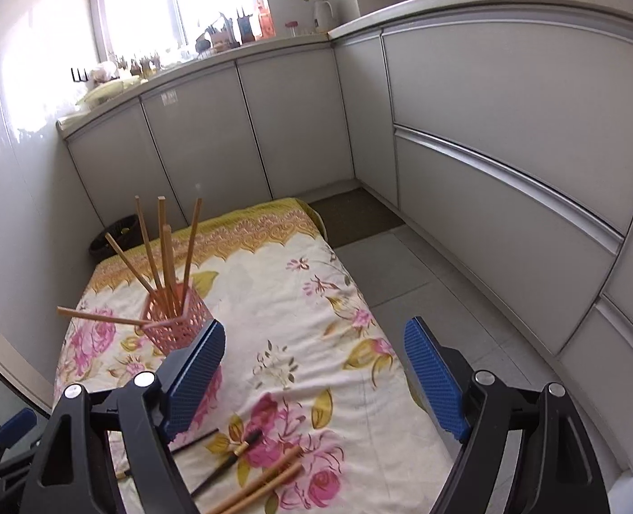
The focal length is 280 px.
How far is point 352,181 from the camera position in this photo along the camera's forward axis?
129.9 centimetres

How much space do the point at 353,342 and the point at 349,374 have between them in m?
0.047

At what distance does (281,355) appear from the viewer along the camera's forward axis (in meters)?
0.342

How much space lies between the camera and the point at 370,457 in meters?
0.217

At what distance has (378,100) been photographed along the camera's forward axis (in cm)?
80.4

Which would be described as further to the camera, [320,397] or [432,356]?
[320,397]

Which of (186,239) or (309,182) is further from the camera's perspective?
(309,182)

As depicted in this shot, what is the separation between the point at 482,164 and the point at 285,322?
51.7cm

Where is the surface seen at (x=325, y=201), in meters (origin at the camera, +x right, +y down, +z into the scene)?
(0.041, -0.263, 1.309)

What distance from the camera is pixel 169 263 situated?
0.266 meters

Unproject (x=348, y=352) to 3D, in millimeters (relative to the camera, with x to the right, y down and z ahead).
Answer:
(40, 117, 326)

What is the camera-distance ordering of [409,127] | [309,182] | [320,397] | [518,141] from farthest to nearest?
[309,182] > [409,127] > [518,141] > [320,397]

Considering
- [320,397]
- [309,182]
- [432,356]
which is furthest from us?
[309,182]

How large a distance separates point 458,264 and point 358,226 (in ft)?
1.499

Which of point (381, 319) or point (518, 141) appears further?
point (381, 319)

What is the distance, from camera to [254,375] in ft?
1.063

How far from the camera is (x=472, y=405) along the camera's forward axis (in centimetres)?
6.5

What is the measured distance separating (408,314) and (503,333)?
280mm

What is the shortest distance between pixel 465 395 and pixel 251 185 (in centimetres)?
118.6

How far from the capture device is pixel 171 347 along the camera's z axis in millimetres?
315

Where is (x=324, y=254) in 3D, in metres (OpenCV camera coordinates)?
(0.014, -0.004, 0.497)

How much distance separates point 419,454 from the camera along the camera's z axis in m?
0.206

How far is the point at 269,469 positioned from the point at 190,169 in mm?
1092
